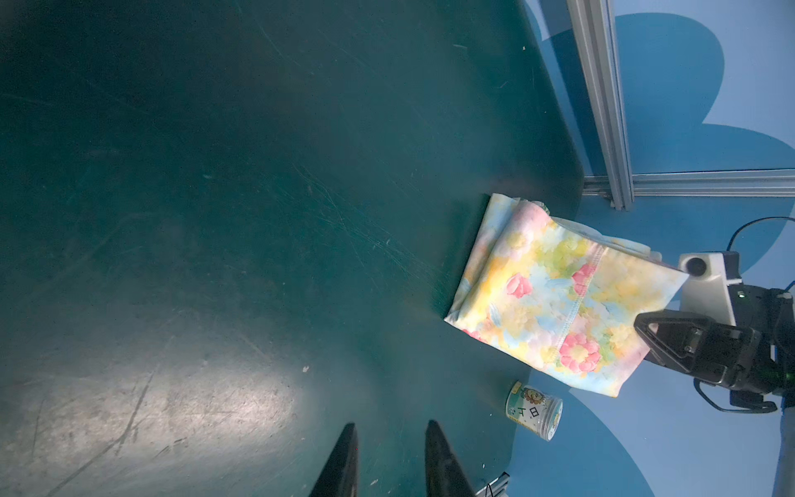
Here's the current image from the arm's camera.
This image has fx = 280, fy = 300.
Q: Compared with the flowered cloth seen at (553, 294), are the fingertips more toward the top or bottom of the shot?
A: bottom
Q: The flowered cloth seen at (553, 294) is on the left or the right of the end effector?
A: right
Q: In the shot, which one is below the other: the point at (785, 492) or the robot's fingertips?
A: the point at (785, 492)
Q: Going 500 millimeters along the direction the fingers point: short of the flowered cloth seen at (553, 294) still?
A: no
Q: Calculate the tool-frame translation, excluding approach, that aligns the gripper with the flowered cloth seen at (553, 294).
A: right by 201 millimeters; down by 94 millimeters
